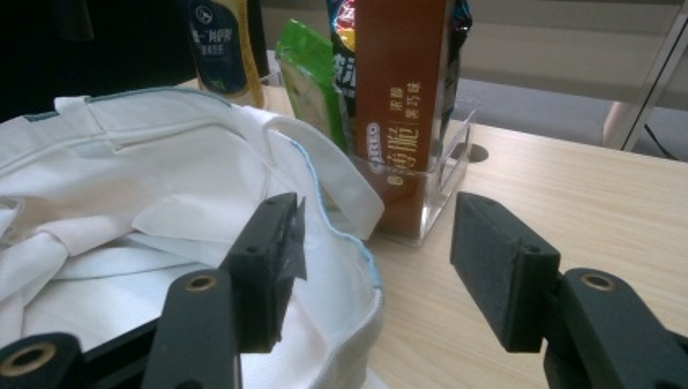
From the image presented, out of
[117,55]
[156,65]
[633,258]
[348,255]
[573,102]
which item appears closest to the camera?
[348,255]

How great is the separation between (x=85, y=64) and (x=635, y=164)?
1420 mm

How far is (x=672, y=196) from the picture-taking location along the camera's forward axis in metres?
0.34

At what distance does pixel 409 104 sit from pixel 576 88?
1.38 meters

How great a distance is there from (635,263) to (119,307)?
39.4cm

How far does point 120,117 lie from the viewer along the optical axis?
24.3cm

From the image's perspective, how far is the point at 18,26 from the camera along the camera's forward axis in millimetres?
962

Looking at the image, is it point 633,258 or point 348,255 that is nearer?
point 348,255

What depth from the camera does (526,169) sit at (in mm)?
390

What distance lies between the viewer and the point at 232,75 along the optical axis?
31.7 cm

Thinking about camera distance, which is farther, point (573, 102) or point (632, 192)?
point (573, 102)

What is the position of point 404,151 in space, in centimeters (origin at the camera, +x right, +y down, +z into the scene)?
(4.4, -3.1, 25.2)

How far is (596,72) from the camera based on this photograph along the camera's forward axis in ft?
4.06

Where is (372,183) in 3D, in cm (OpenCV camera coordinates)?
(2.3, -0.9, 27.7)

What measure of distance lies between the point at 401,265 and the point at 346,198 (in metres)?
0.10

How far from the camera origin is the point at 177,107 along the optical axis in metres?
0.23

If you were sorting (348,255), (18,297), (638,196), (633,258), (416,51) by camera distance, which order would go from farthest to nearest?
(638,196), (633,258), (18,297), (416,51), (348,255)

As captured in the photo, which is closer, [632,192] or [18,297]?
[18,297]

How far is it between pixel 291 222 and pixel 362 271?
0.04 meters

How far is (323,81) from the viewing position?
0.815 ft

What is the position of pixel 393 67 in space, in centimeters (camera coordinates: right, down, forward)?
(3.1, -8.1, 22.1)

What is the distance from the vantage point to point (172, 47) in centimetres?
136.2

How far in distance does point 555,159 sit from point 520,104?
1.81m
